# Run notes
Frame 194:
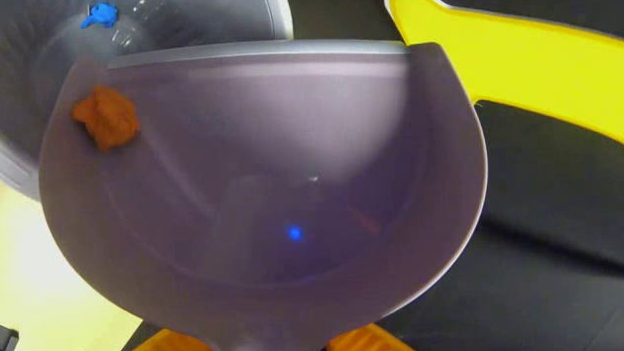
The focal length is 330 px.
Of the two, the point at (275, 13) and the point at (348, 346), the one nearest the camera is the point at (348, 346).
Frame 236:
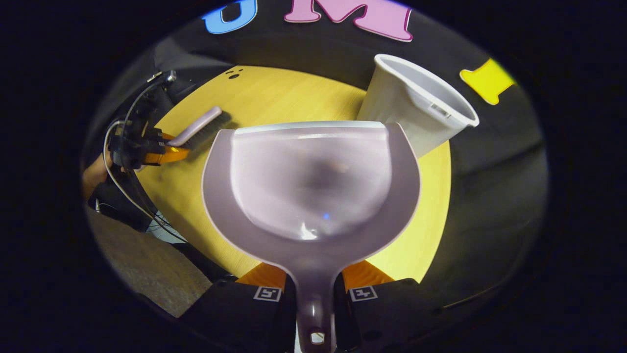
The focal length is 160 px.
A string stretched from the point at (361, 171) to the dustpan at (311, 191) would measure 5.8 centimetres.
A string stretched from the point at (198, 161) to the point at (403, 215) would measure 45.0 centimetres.
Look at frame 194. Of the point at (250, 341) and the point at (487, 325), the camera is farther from the point at (487, 325).
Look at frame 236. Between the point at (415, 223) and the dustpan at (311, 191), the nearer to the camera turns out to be the dustpan at (311, 191).
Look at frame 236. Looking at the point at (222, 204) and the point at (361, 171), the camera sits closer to the point at (222, 204).
